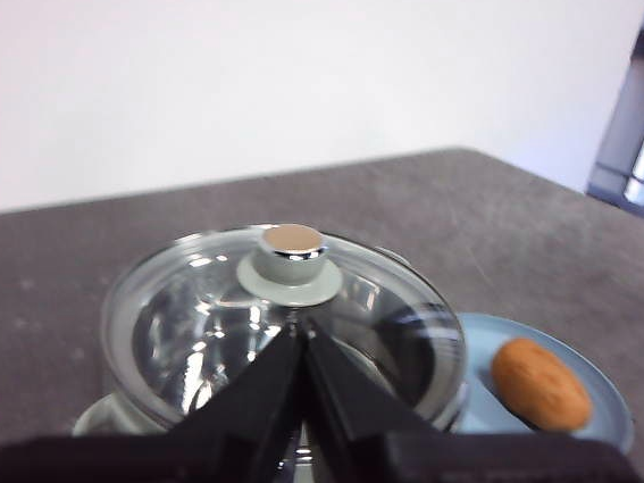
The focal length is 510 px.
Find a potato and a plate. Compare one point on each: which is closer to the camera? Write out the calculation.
Potato: at (541, 384), depth ≈ 44.3 cm
Plate: at (599, 384), depth ≈ 49.6 cm
Comparison: 44.3 < 49.6
Answer: potato
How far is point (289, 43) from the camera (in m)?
0.867
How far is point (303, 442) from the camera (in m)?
0.255
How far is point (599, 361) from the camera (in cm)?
55.8
